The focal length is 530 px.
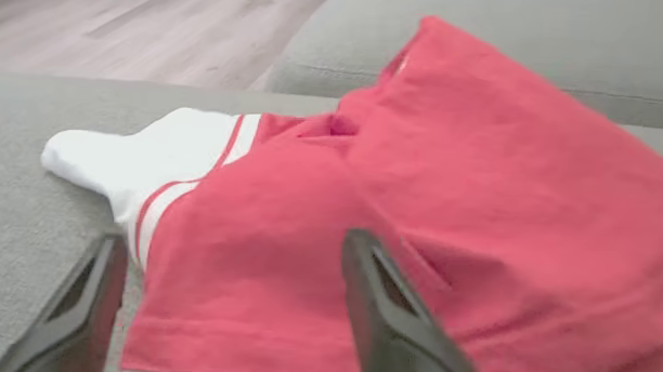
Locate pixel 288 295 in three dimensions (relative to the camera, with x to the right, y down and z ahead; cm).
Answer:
(-1.3, 3.4, 16.2)

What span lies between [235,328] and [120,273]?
64 mm

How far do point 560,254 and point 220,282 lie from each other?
107 mm

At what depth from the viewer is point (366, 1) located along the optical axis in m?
0.68

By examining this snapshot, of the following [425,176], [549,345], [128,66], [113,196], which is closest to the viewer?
[549,345]

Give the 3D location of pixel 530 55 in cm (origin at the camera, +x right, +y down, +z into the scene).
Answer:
(18.0, -12.0, 54.0)

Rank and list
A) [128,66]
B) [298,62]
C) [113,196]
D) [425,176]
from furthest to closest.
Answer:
[128,66]
[298,62]
[113,196]
[425,176]

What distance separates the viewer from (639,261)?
190 mm

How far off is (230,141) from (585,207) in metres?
0.17

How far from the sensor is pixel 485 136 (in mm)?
224

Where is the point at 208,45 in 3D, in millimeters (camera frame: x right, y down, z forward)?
(-376, -432, 1612)

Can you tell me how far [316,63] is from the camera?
1.876ft

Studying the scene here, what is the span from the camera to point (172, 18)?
185.5 centimetres

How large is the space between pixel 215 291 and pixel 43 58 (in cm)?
166.6

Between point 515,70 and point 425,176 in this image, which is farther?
point 515,70

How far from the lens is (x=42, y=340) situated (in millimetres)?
72

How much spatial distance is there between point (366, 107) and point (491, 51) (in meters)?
0.06

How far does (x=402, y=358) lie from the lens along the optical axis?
8.2cm

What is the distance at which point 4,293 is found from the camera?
203 mm

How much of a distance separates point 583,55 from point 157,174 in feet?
1.45

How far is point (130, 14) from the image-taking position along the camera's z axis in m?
1.91

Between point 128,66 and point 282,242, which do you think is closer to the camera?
point 282,242

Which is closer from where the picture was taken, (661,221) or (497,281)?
(497,281)
